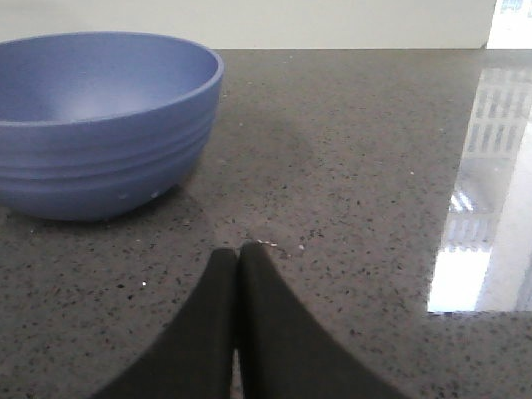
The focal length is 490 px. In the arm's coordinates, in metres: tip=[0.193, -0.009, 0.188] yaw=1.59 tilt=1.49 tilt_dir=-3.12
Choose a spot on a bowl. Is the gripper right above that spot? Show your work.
Bowl: pixel (76, 126)
Going straight down, the gripper lands: below the picture
Offset right in the picture ≈ -0.063 m
Offset up in the picture ≈ 0.084 m
Picture right, in the arm's axes = (cos(yaw), sin(yaw)) = (cos(1.59), sin(1.59)) = (-0.019, 1.000)
Picture up, in the arm's axes = (-sin(yaw), cos(yaw)) = (-1.000, -0.019)
Move = offset right × picture right + offset up × picture up = -0.063 × (-0.019, 1.000) + 0.084 × (-1.000, -0.019) = (-0.083, -0.065) m
Target = tip + move = (0.193, -0.009) + (-0.083, -0.065) = (0.110, -0.074) m
Distance to move = √((-0.083)² + (-0.065)²) = 0.105 m
Lined up (within 0.02 m)? 0.105 ≥ 0.02, so no
